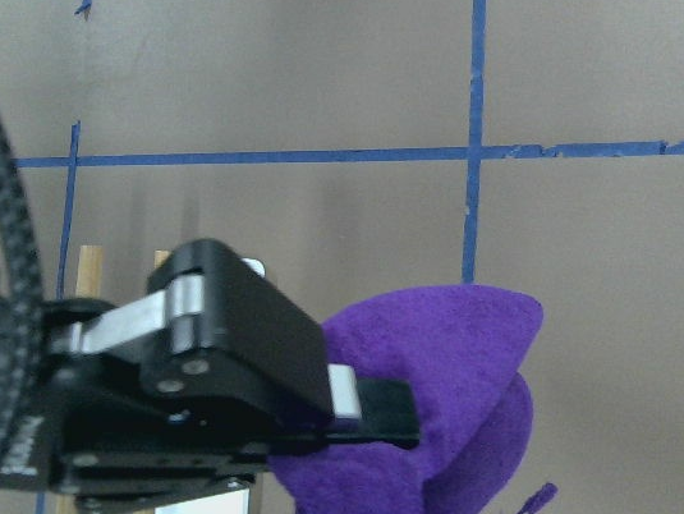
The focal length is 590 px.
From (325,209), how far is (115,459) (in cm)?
36.5

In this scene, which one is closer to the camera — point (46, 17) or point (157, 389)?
point (157, 389)

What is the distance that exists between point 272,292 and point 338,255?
343 millimetres

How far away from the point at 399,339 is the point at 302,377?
0.161 feet

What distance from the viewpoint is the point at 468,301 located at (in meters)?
0.22

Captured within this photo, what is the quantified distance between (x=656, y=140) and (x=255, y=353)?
1.247 ft

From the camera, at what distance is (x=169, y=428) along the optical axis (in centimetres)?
14.5

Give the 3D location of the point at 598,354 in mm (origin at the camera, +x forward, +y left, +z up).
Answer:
(412, -178, -68)

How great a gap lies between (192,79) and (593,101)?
0.35 m

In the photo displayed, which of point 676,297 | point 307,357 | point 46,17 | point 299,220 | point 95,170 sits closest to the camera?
point 307,357

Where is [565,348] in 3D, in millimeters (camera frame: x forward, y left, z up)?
(420, -158, -65)

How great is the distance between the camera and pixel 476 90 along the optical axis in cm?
45.4

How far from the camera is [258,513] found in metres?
0.50

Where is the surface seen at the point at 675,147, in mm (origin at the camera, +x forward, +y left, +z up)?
(402, -228, 75)

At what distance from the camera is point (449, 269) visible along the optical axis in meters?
0.45

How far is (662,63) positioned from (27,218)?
16.90 inches

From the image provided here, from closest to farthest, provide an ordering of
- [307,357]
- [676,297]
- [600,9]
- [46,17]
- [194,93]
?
[307,357], [676,297], [600,9], [194,93], [46,17]

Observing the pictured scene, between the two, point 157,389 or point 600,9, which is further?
point 600,9

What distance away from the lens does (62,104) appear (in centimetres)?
60.7

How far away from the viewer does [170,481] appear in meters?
0.16

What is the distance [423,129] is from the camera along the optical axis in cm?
46.7

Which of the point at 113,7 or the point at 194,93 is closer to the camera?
the point at 194,93

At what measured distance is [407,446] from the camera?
0.17 metres
